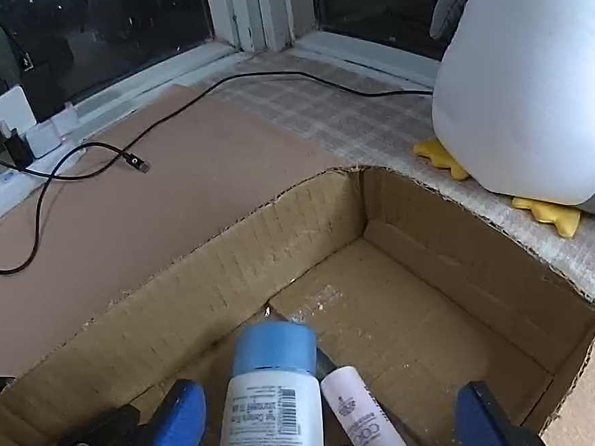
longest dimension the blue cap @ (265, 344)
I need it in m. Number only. 0.040
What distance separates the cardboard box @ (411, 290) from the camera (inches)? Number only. 9.7
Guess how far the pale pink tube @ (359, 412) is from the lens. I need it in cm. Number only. 18.2
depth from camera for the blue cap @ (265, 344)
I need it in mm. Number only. 201
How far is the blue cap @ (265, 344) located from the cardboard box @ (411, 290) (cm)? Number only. 9.6
